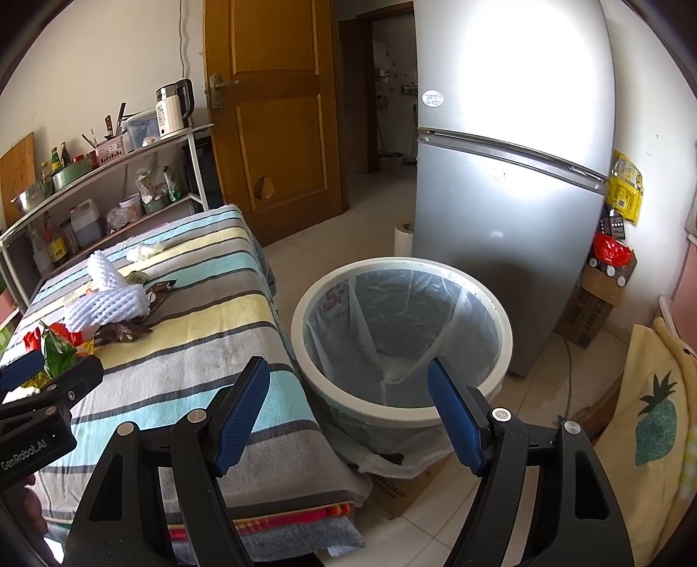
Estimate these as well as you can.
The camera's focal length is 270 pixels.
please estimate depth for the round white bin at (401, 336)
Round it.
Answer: 43 cm
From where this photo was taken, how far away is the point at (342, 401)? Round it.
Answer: 20 cm
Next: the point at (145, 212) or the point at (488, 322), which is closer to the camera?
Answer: the point at (488, 322)
